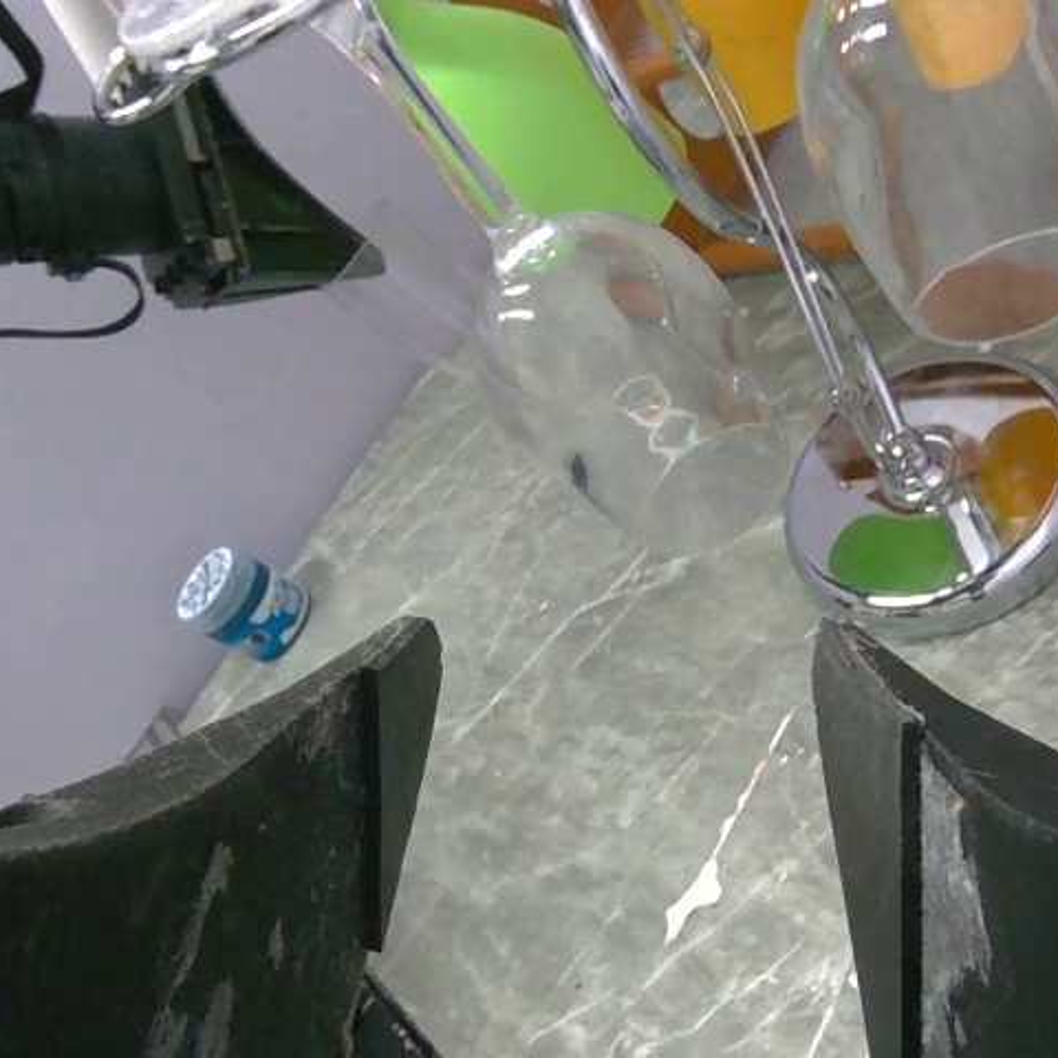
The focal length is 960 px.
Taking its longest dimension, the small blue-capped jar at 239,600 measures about 3.4 inches.
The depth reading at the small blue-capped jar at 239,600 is 26.7 inches.
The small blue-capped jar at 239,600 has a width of 2.4 inches.
